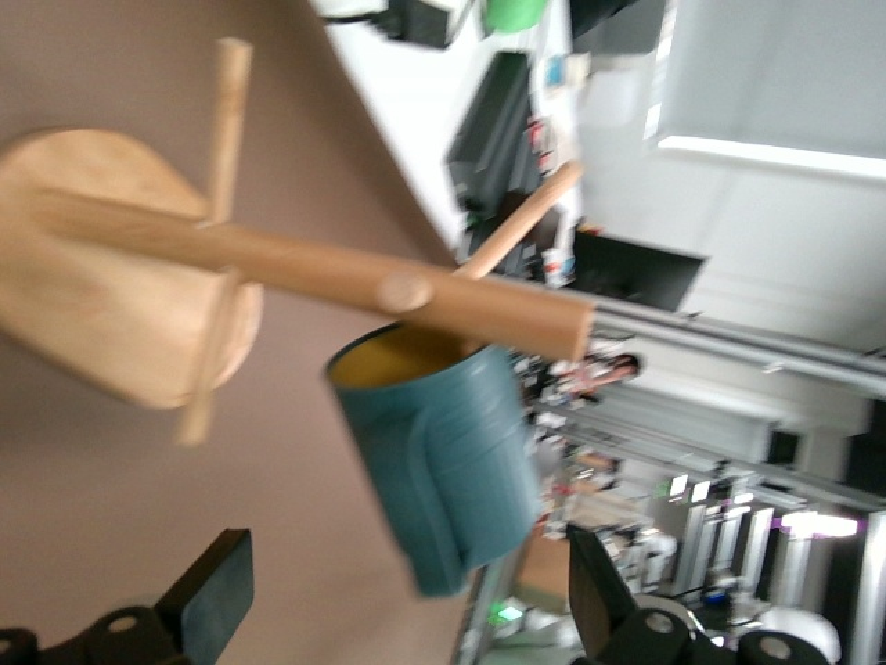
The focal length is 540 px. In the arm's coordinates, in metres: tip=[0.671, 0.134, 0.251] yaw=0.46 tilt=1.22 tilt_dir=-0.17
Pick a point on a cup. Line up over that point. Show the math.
Cup: at (443, 464)
Where the gripper would land: left of the image
Offset right in the image ≈ 0.042 m
Offset up in the image ≈ -0.017 m
Image right, in the arm's axes = (cos(yaw), sin(yaw)) = (cos(0.46), sin(0.46)) = (0.896, 0.444)
Image up, in the arm's axes = (-sin(yaw), cos(yaw)) = (-0.444, 0.896)
Move = offset right · image right + offset up · image up = 0.042 · (0.896, 0.444) + (-0.017) · (-0.444, 0.896) = (0.045, 0.003) m
Target = tip + move = (0.671, 0.134) + (0.045, 0.003) = (0.716, 0.137) m
Length of the move = √(0.045² + 0.003²) = 0.045 m
Lined up already (within 0.02 m)? 0.045 ≥ 0.02, so no
